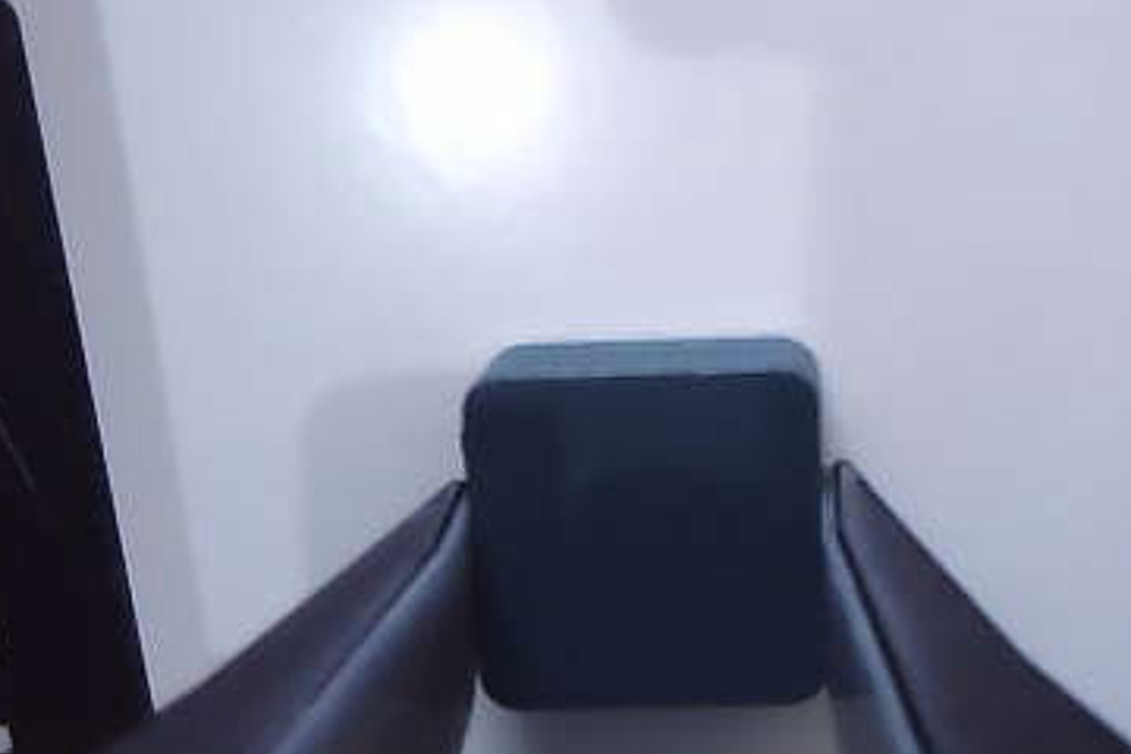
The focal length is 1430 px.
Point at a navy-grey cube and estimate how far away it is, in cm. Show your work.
Location: (642, 472)
Edges: (471, 526), (816, 519)
Apparent span = √((816 - 471)² + (526 - 519)²) = 345 px
Actual span ≈ 3.0 cm
Distance = focal length × actual span / apparent span = 1430 × 3.0 / 345 = 12.4 cm
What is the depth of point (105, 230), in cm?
16.9
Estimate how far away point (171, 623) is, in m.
0.167
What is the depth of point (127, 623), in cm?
18.2
